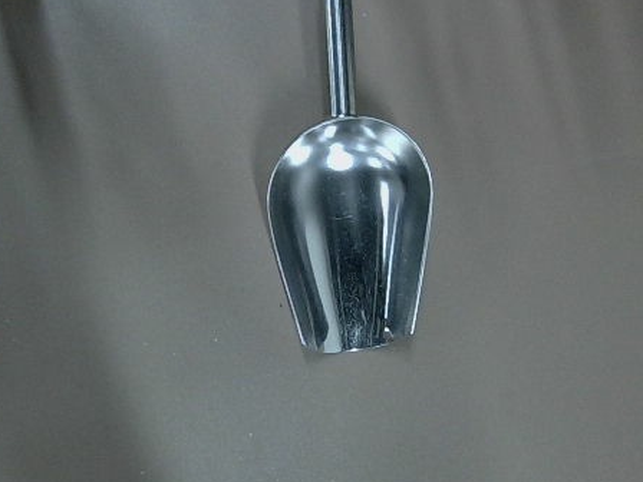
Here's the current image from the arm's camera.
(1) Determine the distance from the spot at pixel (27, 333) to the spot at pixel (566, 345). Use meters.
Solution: Approx. 0.343 meters.
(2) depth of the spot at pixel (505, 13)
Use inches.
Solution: Approx. 17.2 inches.
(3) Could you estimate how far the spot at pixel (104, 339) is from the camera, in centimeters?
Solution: Approx. 39.8 centimeters.
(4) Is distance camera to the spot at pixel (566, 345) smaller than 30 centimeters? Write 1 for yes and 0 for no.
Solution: 0
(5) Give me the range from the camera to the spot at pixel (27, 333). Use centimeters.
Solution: Approx. 39.0 centimeters.
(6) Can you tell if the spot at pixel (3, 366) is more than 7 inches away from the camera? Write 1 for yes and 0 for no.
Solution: 1
